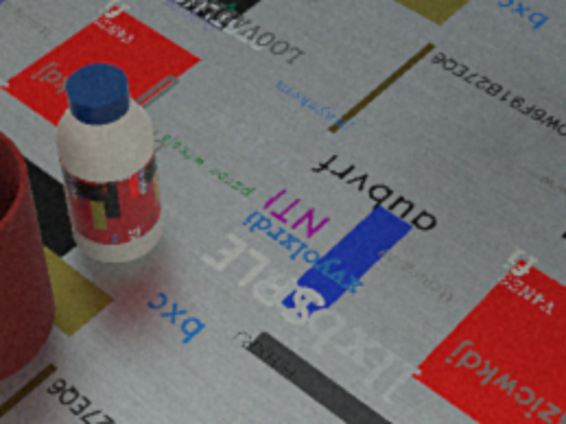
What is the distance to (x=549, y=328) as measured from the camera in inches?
28.01

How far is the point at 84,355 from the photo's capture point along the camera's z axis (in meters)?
0.705

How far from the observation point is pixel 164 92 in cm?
82.4

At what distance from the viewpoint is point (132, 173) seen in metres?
0.696

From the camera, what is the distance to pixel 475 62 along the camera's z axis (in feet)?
2.747

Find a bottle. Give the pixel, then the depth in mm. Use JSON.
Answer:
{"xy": [108, 167], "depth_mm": 685}

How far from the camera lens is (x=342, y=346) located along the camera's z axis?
70.6 cm
